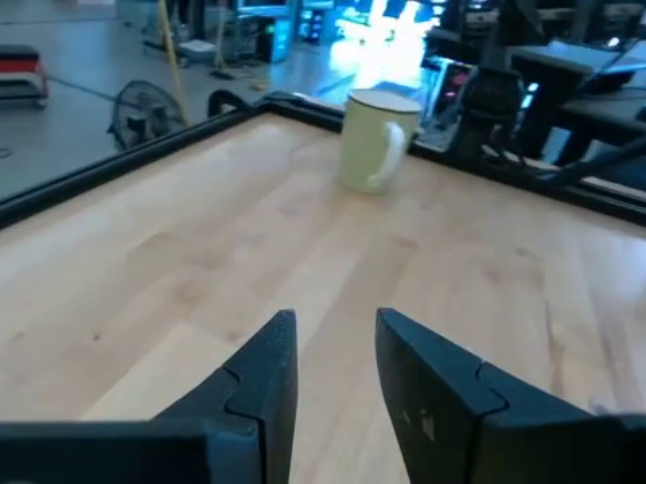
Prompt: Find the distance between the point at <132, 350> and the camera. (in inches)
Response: 12.0 inches

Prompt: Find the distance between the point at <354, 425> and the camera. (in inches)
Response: 11.5 inches

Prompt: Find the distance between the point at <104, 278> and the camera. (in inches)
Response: 14.2 inches

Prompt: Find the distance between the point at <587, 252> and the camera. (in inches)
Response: 22.3 inches

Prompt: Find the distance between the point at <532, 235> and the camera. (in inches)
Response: 22.7 inches

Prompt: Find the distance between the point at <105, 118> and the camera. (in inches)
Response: 100.8 inches

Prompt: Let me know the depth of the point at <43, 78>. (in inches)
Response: 103.7 inches

